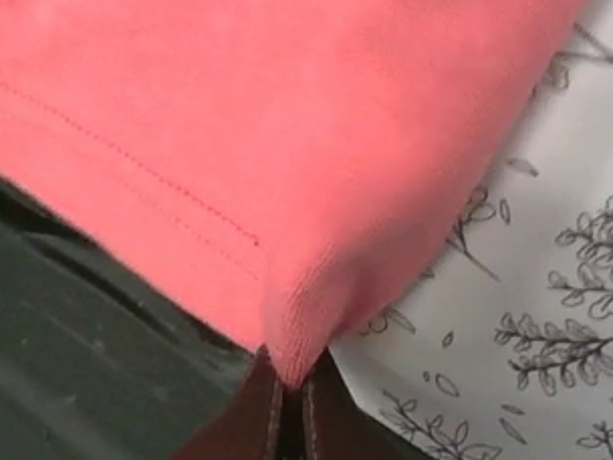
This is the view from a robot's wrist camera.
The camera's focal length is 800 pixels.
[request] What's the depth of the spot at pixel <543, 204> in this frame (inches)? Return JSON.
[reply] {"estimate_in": 4.9}
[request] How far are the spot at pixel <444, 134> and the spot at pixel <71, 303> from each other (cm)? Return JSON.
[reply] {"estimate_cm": 12.8}
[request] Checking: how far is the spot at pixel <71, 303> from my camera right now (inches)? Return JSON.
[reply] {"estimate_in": 8.2}
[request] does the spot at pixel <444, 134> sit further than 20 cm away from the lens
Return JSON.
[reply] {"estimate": false}
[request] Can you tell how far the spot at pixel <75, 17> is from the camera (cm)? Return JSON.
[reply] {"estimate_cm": 15.4}
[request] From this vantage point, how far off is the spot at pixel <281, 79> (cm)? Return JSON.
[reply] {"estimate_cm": 13.4}
